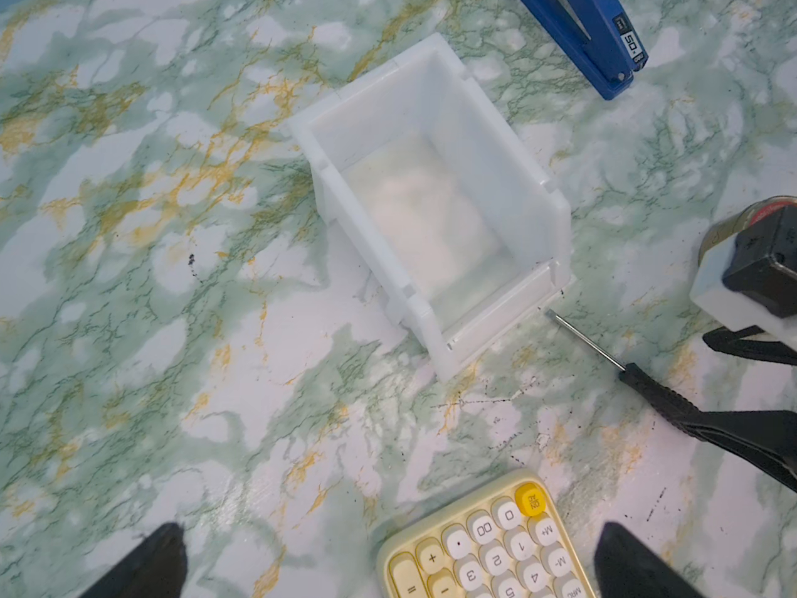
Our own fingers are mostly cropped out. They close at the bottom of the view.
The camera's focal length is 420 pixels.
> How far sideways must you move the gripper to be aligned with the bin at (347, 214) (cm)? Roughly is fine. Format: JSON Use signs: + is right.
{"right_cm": -2}
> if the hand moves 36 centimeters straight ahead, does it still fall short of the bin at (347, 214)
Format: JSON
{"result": false}
